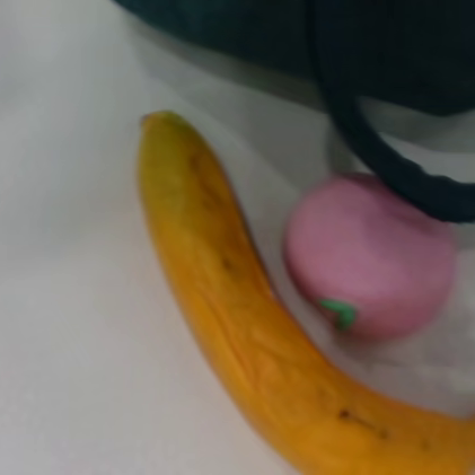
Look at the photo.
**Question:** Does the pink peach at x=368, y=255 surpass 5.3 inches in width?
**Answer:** Nope.

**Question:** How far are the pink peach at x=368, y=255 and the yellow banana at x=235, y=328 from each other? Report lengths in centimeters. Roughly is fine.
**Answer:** 6 centimeters.

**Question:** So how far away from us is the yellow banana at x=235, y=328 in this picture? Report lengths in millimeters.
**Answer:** 282 millimeters.

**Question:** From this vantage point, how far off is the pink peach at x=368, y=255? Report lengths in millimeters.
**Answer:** 285 millimeters.

